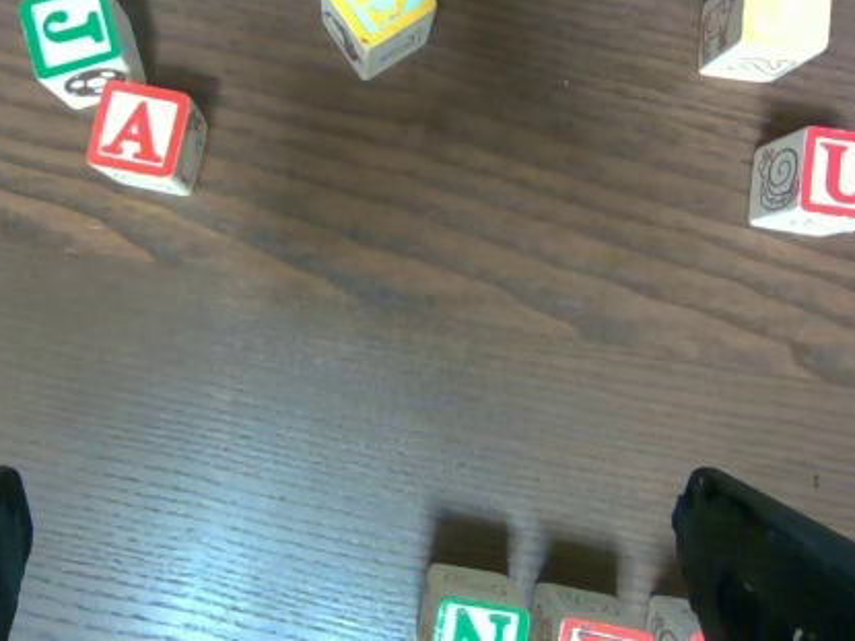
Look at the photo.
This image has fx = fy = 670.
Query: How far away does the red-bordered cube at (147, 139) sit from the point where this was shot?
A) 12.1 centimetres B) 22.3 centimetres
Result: B)
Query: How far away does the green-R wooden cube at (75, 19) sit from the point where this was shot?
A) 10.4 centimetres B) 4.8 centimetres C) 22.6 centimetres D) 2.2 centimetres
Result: C)
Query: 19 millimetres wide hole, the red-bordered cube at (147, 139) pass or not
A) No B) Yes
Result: A)
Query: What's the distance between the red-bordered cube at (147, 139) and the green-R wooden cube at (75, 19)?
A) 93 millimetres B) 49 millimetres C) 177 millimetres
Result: B)
